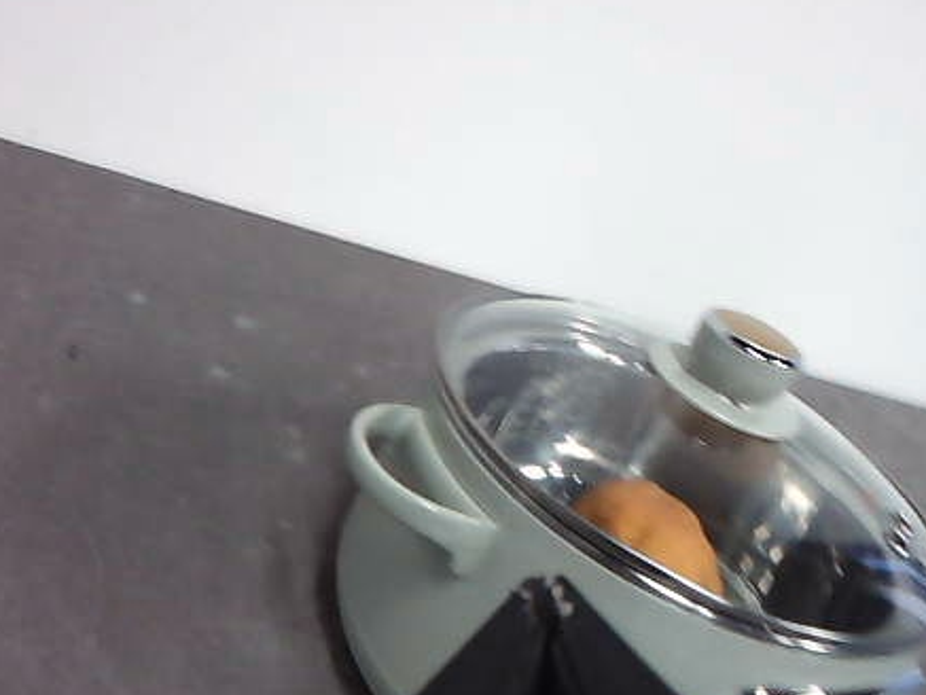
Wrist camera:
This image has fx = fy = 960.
Is the potato at <651, 524> leftward or rightward of the gripper? Answer in a sentence. Answer: That's right.
Forward gap along the tool axis between gripper tips and the potato at <651, 524>? Give it in cm. Answer in a sentence. Answer: The potato at <651, 524> is 26.1 centimeters ahead.
